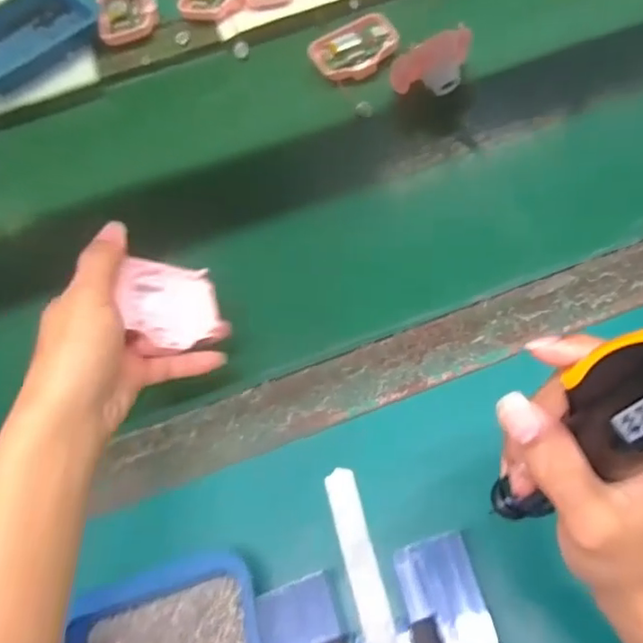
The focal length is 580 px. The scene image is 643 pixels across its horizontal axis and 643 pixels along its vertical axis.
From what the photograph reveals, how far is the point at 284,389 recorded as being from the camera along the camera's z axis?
0.43m

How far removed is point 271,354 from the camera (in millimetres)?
526

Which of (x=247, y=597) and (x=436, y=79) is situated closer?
(x=247, y=597)

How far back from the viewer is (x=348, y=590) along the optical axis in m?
0.36

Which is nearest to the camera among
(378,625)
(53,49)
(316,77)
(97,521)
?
(378,625)

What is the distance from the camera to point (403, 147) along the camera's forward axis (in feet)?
1.79

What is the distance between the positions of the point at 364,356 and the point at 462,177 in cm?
21.2

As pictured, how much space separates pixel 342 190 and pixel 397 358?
0.640 ft

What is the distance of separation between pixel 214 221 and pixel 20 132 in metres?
0.28

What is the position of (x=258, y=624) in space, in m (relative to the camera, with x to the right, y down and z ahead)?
(-0.035, 0.176, 0.344)

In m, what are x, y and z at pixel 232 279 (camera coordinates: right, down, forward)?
(-0.075, -0.037, 0.526)

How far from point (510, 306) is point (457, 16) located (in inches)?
15.34

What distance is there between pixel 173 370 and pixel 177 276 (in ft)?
0.23

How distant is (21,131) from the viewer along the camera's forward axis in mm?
663

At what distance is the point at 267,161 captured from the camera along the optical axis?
561 millimetres

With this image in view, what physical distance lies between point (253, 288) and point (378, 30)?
300mm

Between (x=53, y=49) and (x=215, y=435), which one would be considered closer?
(x=215, y=435)

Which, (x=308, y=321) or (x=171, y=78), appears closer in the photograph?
(x=308, y=321)

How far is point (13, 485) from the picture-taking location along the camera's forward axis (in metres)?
0.29

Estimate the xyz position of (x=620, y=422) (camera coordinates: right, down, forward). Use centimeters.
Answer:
(10.4, 3.5, 19.0)

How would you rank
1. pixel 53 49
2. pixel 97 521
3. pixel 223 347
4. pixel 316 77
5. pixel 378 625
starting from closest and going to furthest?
pixel 378 625 < pixel 97 521 < pixel 223 347 < pixel 316 77 < pixel 53 49

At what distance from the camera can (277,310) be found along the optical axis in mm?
533

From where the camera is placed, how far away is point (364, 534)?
372 millimetres
